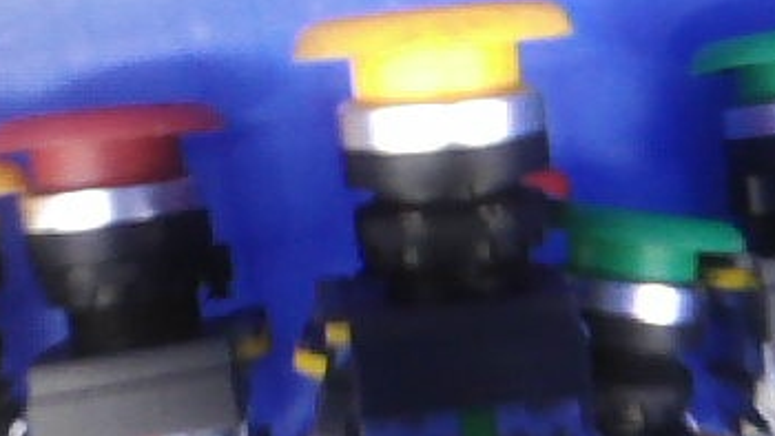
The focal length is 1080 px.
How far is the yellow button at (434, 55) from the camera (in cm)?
14.1
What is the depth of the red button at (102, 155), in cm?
18.2
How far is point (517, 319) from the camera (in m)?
0.152
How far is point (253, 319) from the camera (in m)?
0.187
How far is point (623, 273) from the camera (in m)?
0.185
